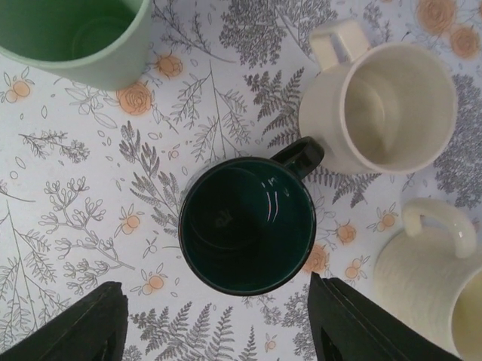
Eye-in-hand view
Q: How far forward is the mint-green tumbler, measured from the fingertips along where the gripper points? Give it in m.
A: 0.203
Q: How far left/right must the TCP travel to sit in line with the mint-green tumbler? Give it in m. Use signs: + is right.
A: -0.119
Q: Determine if the end effector, advanced 0.091 m along its pointing direction, would still be short of the dark teal mug at pixel <247, 214>. Answer yes or no.
A: yes
Q: How far left or right of the fingertips is the dark teal mug at pixel <247, 214>? Give it in m. Count right as positive.
A: 0.018
Q: The gripper needs to line up with the cream mug at pixel <378, 108>; what side-to-side move does that take? Give it in m. Use signs: + is right.
A: 0.139
